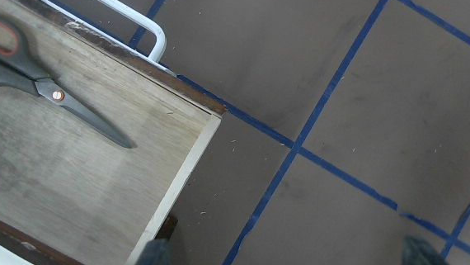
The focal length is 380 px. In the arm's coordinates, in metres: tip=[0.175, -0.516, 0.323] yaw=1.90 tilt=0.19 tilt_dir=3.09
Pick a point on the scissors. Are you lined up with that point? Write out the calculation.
Scissors: at (13, 68)
Spot straight below the gripper: (248, 173)
Gap right in the image ~ -0.218 m
Gap up in the image ~ 0.114 m
Image right, in the arm's axes = (cos(yaw), sin(yaw)) = (cos(1.90), sin(1.90)) = (-0.323, 0.946)
Image up, in the arm's axes = (-sin(yaw), cos(yaw)) = (-0.946, -0.323)
Move = gap right * image right + gap up * image up = -0.218 * (-0.323, 0.946) + 0.114 * (-0.946, -0.323) = (-0.037, -0.243) m
Goal = tip + move = (0.175, -0.516) + (-0.037, -0.243) = (0.138, -0.759) m
Length of the move = sqrt((-0.037)**2 + (-0.243)**2) = 0.246 m
Lined up (within 0.02 m)? 0.246 >= 0.02, so no
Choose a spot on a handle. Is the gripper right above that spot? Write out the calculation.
Handle: at (7, 41)
Spot straight below the gripper: (248, 173)
Gap right in the image ~ -0.223 m
Gap up in the image ~ 0.139 m
Image right, in the arm's axes = (cos(yaw), sin(yaw)) = (cos(1.90), sin(1.90)) = (-0.323, 0.946)
Image up, in the arm's axes = (-sin(yaw), cos(yaw)) = (-0.946, -0.323)
Move = gap right * image right + gap up * image up = -0.223 * (-0.323, 0.946) + 0.139 * (-0.946, -0.323) = (-0.059, -0.256) m
Goal = tip + move = (0.175, -0.516) + (-0.059, -0.256) = (0.116, -0.772) m
Length of the move = sqrt((-0.059)**2 + (-0.256)**2) = 0.263 m
Lined up (within 0.02 m)? 0.263 >= 0.02, so no
